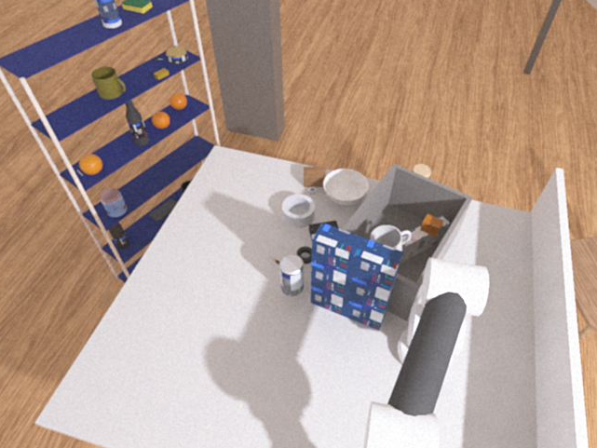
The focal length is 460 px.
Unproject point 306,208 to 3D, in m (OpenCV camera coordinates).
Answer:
(0.029, -0.052, 1.525)

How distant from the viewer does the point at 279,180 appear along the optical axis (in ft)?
5.32

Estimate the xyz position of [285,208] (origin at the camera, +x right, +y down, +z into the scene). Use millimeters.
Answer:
(-41, -51, 1473)

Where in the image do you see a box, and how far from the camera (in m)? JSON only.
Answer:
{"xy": [352, 275], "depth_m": 1.109}

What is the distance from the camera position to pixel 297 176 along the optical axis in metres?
1.63

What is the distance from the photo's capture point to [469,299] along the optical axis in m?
0.92

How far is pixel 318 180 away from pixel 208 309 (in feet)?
1.90

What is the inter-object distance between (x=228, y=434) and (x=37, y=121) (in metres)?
1.33

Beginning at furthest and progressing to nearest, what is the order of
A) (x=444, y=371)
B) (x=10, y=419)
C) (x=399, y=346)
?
1. (x=10, y=419)
2. (x=399, y=346)
3. (x=444, y=371)

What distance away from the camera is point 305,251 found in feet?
4.64

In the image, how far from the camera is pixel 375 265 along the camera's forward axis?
3.411ft

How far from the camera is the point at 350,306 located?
1221 millimetres

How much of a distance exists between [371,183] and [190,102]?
3.501 ft

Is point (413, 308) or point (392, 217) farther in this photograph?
point (392, 217)

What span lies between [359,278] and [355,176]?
21.99 inches

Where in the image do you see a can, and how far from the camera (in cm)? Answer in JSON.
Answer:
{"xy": [291, 275], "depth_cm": 123.0}

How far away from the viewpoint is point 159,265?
1.39 meters

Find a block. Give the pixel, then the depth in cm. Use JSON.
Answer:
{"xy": [431, 225], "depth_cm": 132.2}

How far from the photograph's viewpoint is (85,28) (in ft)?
5.42

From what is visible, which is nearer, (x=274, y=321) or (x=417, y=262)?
(x=274, y=321)
